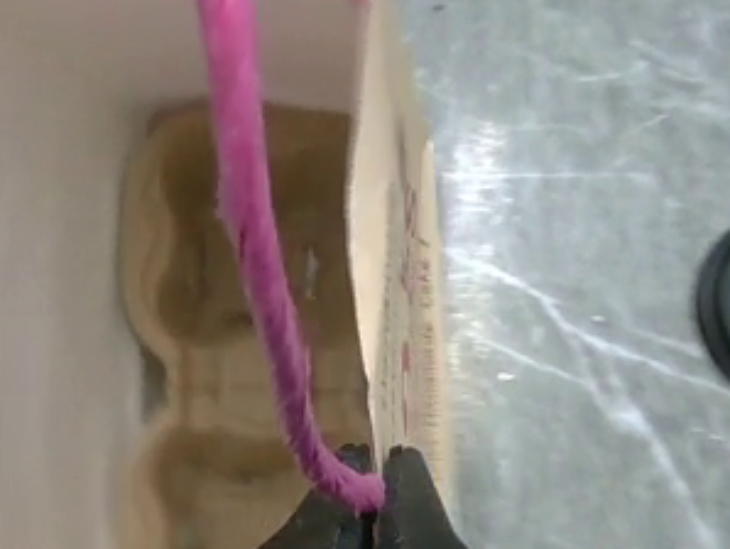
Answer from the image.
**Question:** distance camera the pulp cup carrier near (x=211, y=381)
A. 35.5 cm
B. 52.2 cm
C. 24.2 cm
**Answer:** A

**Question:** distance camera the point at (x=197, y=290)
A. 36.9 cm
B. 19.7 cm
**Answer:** A

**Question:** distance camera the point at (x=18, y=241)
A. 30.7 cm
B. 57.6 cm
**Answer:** A

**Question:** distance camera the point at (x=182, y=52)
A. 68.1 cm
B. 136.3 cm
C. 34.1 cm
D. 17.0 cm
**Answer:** C

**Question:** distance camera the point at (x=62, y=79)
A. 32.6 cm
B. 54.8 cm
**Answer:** A

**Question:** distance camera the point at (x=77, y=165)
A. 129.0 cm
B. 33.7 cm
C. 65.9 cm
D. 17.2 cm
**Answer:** B

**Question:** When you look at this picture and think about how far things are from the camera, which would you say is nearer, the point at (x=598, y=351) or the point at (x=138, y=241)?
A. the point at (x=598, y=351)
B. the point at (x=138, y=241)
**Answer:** B

